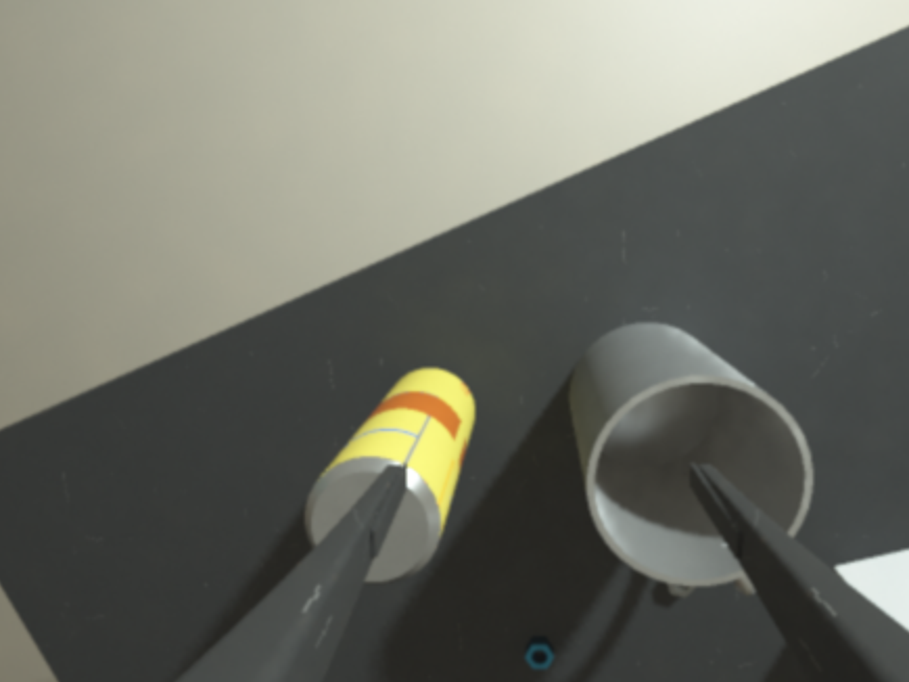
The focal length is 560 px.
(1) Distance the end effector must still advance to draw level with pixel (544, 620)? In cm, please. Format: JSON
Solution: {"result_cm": 21.1}
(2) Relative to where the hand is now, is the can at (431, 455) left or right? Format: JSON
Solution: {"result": "left"}
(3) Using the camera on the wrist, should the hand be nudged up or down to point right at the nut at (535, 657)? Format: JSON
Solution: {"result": "down"}
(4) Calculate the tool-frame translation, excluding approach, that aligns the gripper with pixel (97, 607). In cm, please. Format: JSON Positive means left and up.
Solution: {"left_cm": 28.8, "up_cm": -19.7}
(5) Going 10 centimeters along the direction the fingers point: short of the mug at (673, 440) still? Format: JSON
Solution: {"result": true}
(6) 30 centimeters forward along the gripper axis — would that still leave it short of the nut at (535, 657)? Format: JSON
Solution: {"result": false}
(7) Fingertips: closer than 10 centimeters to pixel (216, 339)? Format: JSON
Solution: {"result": false}
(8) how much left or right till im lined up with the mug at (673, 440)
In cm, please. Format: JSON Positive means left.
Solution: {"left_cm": -8.6}
